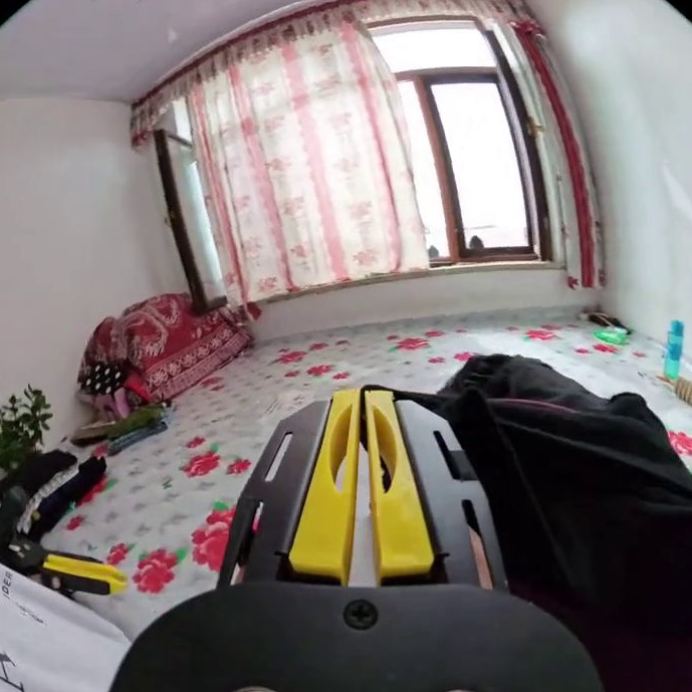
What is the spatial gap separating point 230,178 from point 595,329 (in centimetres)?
283.9

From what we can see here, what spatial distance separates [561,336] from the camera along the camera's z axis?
1410 mm

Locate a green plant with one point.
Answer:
(17, 427)

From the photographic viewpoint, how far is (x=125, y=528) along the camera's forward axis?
1.898 feet

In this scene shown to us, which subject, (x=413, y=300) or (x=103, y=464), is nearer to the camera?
(x=103, y=464)

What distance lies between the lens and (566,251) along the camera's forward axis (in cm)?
158.6

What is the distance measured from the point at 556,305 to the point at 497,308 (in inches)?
19.04

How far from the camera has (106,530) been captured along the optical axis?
0.569 metres

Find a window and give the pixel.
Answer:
(468,167)

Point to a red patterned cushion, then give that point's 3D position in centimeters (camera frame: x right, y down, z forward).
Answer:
(163, 336), at (-121.1, -10.1, 167.4)

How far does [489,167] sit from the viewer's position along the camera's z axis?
1.833 metres

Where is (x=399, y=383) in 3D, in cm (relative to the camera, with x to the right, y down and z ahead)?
(23.1, 15.7, 120.8)

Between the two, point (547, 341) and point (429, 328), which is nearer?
point (547, 341)

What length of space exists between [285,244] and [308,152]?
2.368ft

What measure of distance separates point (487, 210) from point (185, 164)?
93.64 inches

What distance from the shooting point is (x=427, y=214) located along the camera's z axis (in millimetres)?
1988

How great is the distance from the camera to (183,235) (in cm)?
182.2

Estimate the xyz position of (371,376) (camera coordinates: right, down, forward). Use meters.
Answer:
(0.121, 0.142, 1.348)

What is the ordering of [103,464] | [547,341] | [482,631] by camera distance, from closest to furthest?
1. [482,631]
2. [103,464]
3. [547,341]

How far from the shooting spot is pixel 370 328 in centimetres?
207.9

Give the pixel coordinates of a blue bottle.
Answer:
(672, 348)
